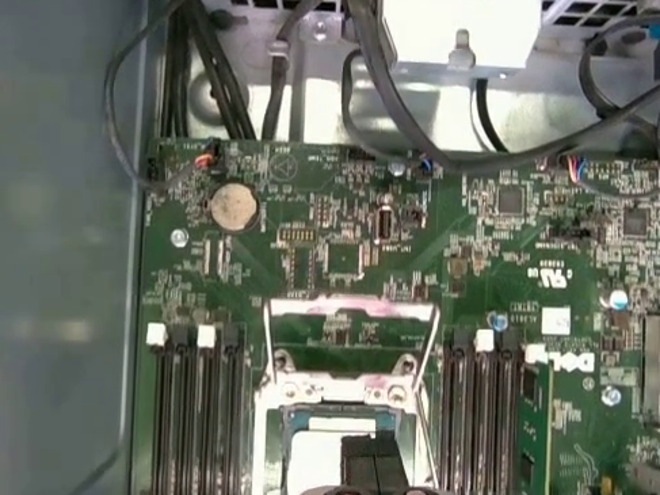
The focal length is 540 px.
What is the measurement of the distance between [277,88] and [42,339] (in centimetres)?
15.0

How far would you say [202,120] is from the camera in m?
0.254

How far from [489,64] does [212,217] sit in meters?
0.131

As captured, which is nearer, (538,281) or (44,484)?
(44,484)

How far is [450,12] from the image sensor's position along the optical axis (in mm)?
158

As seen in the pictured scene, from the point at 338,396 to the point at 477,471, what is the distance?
0.070 m

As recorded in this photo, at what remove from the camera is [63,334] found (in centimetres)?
17.6

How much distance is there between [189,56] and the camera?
254 millimetres

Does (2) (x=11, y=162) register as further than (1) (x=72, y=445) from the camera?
No

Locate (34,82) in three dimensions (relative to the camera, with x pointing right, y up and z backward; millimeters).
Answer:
(-84, 47, -152)

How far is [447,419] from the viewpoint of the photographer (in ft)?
0.769

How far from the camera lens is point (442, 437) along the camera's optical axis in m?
0.235

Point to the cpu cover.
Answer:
[350, 308]

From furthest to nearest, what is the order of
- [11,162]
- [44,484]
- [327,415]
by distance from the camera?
[327,415], [44,484], [11,162]

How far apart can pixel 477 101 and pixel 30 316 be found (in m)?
0.199

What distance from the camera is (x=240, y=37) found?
0.844 ft

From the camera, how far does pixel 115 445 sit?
222 mm

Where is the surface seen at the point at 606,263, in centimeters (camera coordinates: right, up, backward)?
(12.5, -0.7, -24.0)
